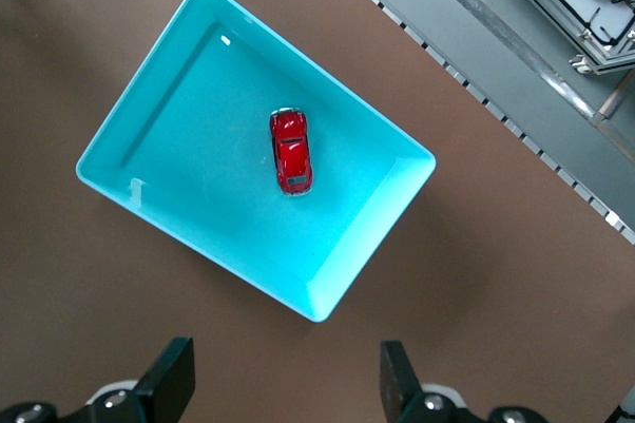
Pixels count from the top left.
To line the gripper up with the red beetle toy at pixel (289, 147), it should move 0.020 metres left and 0.093 metres up.
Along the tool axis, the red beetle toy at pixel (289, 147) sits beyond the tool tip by 0.358 metres.
